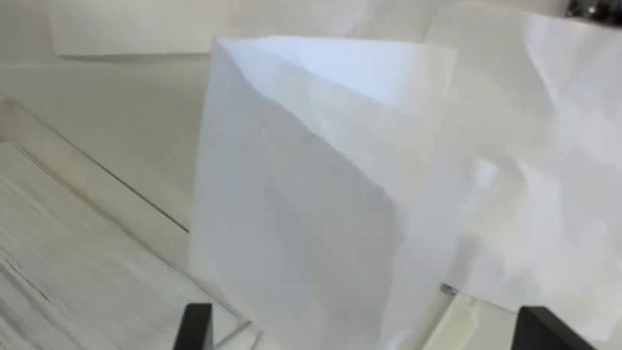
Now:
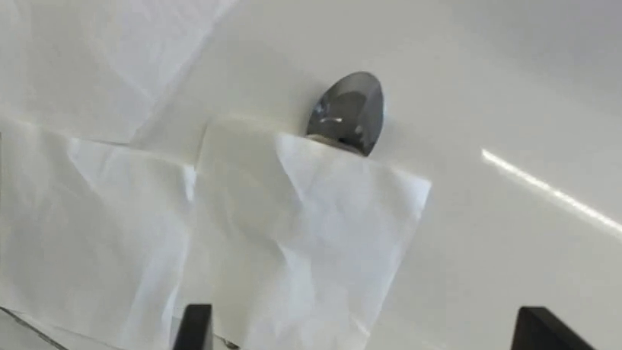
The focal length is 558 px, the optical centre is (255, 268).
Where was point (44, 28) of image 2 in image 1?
out of view
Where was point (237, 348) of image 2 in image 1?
[455, 293]
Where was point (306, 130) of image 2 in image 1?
[568, 11]
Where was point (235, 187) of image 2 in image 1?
[465, 94]
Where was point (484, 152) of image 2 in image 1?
out of view
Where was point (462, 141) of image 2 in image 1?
out of view
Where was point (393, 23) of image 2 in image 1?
out of view
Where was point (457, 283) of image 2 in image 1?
out of view
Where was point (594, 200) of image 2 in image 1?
out of view
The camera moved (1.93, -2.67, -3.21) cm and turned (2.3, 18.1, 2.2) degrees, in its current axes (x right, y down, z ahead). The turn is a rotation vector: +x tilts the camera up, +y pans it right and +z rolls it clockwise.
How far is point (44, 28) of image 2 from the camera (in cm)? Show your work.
In image 1: out of view, so can't triangulate
Estimated depth ~ 30.8 cm
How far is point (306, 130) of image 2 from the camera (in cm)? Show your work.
In image 1: (568, 11)
Lens distortion: small
Without the rotation = (568, 11) rotated by (-2.3, -18.1, -2.2) degrees = (354, 56)
Disparity in y = 56 - 130 = -74 px
Pixels from centre = 56 - 268 = -212 px
Depth = (focal length * move down - pixels from centre * move ahead) / disparity = (558 * (-2.67) - (-212) * (-3.21)) / (-74) = (-1489.86 - 680.52) / (-74) = -2170.38 / (-74) = 29.3 cm
